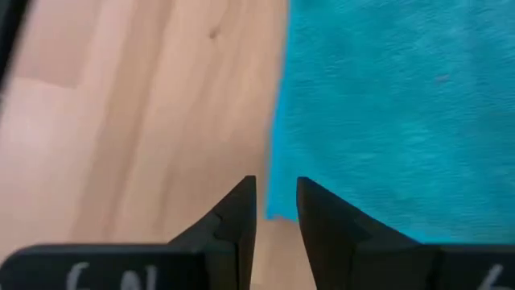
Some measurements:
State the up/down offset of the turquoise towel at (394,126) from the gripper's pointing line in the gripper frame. Up 13 millimetres
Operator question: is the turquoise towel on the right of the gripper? Yes
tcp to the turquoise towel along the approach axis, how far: Approx. 49 millimetres
